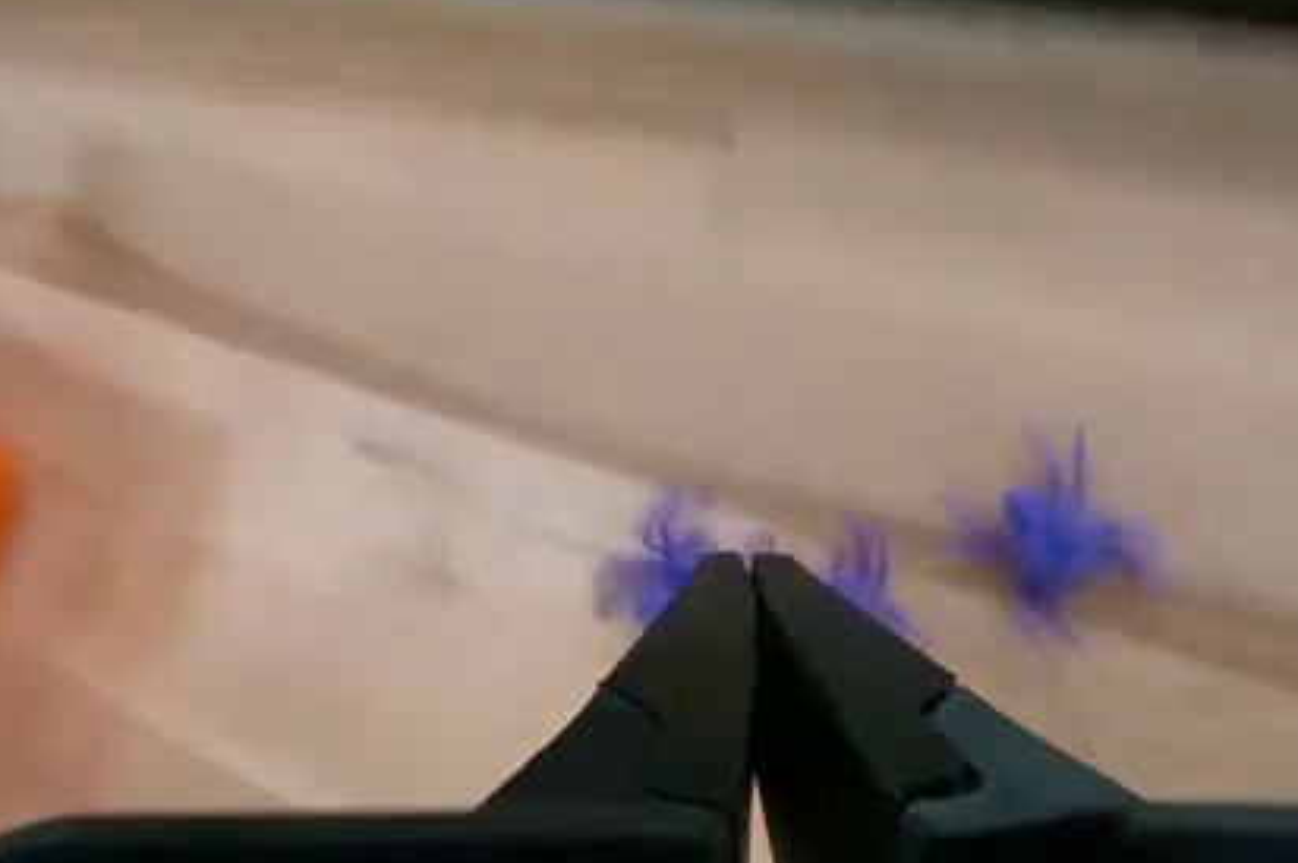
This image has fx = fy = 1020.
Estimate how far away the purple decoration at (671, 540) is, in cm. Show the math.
True size ≈ 2.7 cm
Edges: (611, 612), (705, 502)
Size in pixels = √((705 − 611)² + (612 − 502)²) = 145 px
Distance from the camera = focal length × true size ÷ size in pixels = 1020 × 2.7 ÷ 145 = 19.0 cm
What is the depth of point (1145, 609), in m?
0.157
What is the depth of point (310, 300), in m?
0.232
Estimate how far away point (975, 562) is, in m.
0.168
